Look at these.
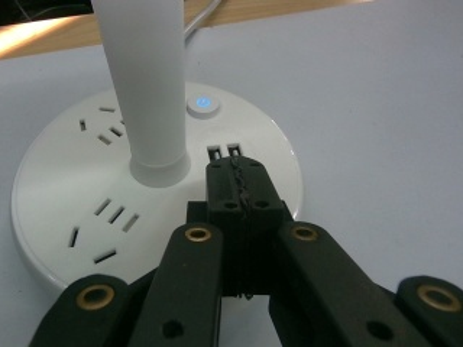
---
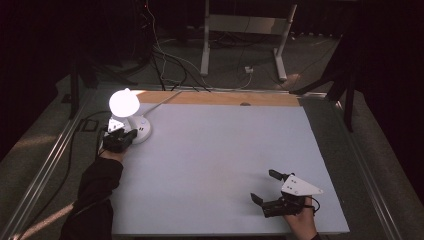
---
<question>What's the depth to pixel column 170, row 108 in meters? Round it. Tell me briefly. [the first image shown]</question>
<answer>Around 0.10 m.</answer>
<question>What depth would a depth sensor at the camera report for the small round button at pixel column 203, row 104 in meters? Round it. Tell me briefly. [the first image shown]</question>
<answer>Somewhere near 0.15 m.</answer>
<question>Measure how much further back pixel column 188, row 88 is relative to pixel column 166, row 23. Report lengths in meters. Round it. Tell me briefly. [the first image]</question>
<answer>I'd say 0.08 m.</answer>
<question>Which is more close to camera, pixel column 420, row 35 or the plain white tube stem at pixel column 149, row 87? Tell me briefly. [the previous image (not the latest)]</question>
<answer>The plain white tube stem at pixel column 149, row 87 is nearer.</answer>
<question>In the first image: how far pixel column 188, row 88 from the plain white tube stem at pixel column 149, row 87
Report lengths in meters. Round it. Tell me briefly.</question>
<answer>Straight line: 0.08 m.</answer>
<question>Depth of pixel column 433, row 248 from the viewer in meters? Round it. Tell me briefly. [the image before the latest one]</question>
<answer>I'd say 0.15 m.</answer>
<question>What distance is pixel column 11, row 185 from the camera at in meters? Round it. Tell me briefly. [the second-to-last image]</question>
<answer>Depth: 0.15 m.</answer>
